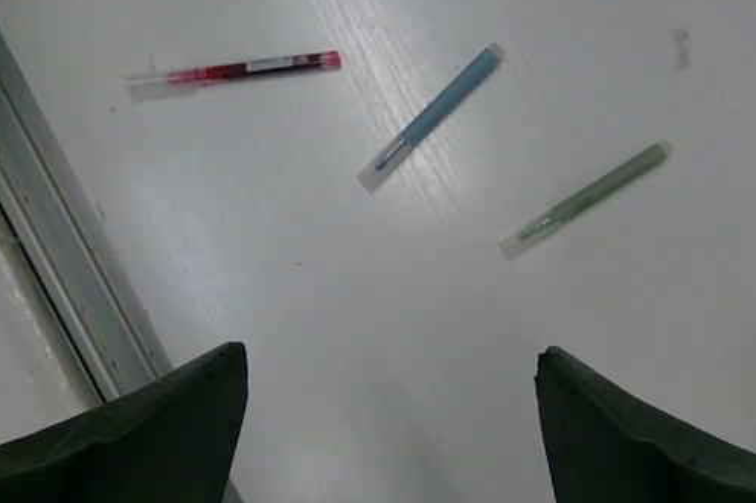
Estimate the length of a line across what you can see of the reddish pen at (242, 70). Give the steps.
Physical size ≈ 14.4 cm
Edges: (127, 84), (340, 59)
Size in pixels = √((340 − 127)² + (84 − 59)²) = 214 px
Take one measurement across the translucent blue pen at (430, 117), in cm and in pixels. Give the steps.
Physical size ≈ 12.0 cm
Edges: (363, 185), (500, 48)
Size in pixels = √((500 − 363)² + (185 − 48)²) = 194 px
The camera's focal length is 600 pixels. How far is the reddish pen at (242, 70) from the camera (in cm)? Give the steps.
Depth = focal length × physical size ÷ size in pixels = 600 × 14.4 ÷ 214 = 40.4 cm
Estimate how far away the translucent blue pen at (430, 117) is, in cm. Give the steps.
Depth = focal length × physical size ÷ size in pixels = 600 × 12.0 ÷ 194 = 37.1 cm
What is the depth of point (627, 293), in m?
0.376
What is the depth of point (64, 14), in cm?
39.5
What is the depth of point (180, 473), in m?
0.108
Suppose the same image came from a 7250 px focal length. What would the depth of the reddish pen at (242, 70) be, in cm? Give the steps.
Depth = focal length × physical size ÷ size in pixels = 7250 × 14.4 ÷ 214 = 487.9 cm
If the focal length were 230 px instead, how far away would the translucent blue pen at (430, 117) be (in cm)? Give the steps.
Depth = focal length × physical size ÷ size in pixels = 230 × 12.0 ÷ 194 = 14.2 cm
